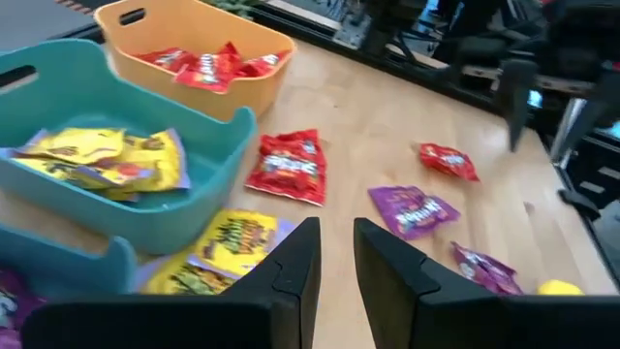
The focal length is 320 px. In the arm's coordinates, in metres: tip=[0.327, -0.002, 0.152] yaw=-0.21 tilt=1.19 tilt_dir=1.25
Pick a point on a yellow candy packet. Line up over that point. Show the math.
Yellow candy packet: at (78, 145)
Where the gripper would land: below the picture
Offset right in the picture: about -0.174 m
Offset up in the picture: about 0.132 m
Picture right, in the arm's axes = (cos(yaw), sin(yaw)) = (cos(-0.21), sin(-0.21)) = (0.978, -0.208)
Picture up, in the arm's axes = (-sin(yaw), cos(yaw)) = (0.208, 0.978)
Move = offset right * picture right + offset up * picture up = -0.174 * (0.978, -0.208) + 0.132 * (0.208, 0.978) = (-0.143, 0.165) m
Target = tip + move = (0.327, -0.002) + (-0.143, 0.165) = (0.184, 0.163) m
Length of the move = sqrt((-0.143)^2 + 0.165^2) = 0.218 m
Lined up before moving (within 0.02 m)? 0.218 >= 0.02, so no
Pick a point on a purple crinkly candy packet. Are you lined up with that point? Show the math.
Purple crinkly candy packet: at (20, 301)
Where the gripper would land: below the picture
Offset right in the picture: about -0.155 m
Offset up in the picture: about 0.019 m
Picture right, in the arm's axes = (cos(yaw), sin(yaw)) = (cos(-0.21), sin(-0.21)) = (0.978, -0.208)
Picture up, in the arm's axes = (-sin(yaw), cos(yaw)) = (0.208, 0.978)
Move = offset right * picture right + offset up * picture up = -0.155 * (0.978, -0.208) + 0.019 * (0.208, 0.978) = (-0.148, 0.051) m
Target = tip + move = (0.327, -0.002) + (-0.148, 0.051) = (0.179, 0.049) m
Length of the move = sqrt((-0.148)^2 + 0.051^2) = 0.157 m
Lined up (within 0.02 m)? 0.157 >= 0.02, so no
